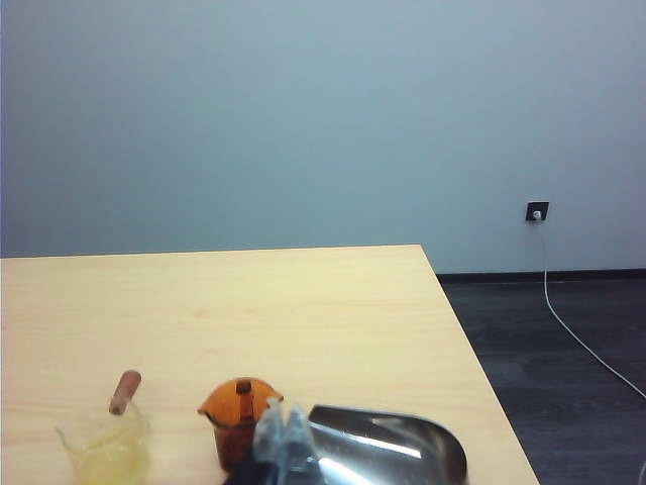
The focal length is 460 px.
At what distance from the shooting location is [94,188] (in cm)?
182.9

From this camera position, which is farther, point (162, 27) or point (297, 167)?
point (297, 167)

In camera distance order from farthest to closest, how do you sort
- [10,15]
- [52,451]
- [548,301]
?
[548,301], [10,15], [52,451]

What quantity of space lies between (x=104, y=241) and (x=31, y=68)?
0.701 m

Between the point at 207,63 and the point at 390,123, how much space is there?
711mm

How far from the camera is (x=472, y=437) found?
43.7 centimetres

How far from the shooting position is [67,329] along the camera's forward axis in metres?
0.596

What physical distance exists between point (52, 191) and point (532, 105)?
6.301 ft

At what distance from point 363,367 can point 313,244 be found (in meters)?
1.497

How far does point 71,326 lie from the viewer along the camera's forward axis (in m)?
0.603

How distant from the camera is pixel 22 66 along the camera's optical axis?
161.0 centimetres

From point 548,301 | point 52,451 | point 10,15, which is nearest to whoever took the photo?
point 52,451

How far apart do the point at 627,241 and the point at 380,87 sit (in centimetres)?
137.2

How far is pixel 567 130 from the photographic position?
187.1 centimetres

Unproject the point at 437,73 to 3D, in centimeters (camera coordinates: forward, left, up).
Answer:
(173.0, -40.8, 62.9)

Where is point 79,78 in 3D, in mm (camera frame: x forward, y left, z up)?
(1638, 886, 577)

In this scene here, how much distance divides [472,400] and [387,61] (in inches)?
57.83

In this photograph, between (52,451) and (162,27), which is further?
(162,27)

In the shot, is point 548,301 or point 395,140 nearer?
point 395,140

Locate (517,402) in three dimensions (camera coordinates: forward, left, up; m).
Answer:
(1.509, -0.617, -0.528)

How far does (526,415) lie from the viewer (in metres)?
1.460

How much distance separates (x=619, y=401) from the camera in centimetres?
150.4

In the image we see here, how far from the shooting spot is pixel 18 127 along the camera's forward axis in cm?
170.5
